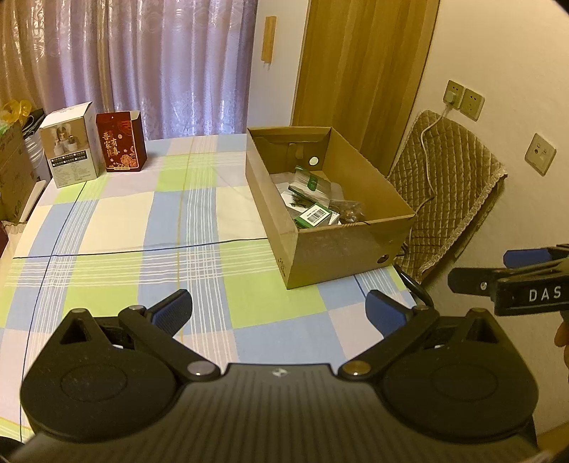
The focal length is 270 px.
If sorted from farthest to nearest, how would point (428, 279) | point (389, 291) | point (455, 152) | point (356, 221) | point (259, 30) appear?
point (259, 30) > point (428, 279) > point (455, 152) > point (356, 221) > point (389, 291)

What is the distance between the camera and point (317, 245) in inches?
14.15

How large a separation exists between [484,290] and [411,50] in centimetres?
95.9

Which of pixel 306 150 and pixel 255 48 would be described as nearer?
pixel 306 150

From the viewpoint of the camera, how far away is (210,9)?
106.4 centimetres

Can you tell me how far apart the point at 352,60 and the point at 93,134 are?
2.610 feet

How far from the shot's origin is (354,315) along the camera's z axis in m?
0.393

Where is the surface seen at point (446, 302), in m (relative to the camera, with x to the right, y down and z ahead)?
(0.640, 0.287, 0.844)

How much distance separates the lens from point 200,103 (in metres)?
1.462

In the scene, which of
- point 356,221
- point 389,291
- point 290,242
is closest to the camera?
point 290,242

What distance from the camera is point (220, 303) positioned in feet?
1.267

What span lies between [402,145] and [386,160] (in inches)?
3.93

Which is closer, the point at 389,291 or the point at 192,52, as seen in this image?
the point at 389,291

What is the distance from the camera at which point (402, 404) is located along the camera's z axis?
44 millimetres

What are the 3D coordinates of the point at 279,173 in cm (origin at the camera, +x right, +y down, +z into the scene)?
(0.1, -13.4, 65.5)

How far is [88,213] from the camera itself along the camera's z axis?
19.00 inches

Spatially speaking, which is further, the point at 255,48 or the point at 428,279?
the point at 255,48

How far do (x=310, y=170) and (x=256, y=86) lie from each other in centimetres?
84.2

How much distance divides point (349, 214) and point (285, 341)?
0.268 metres

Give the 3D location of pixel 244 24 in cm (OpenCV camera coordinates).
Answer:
(-19.6, -114.0, 116.2)

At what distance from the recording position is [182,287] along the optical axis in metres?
0.398

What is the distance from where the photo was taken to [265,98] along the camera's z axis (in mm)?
1113

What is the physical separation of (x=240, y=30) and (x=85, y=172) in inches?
47.18
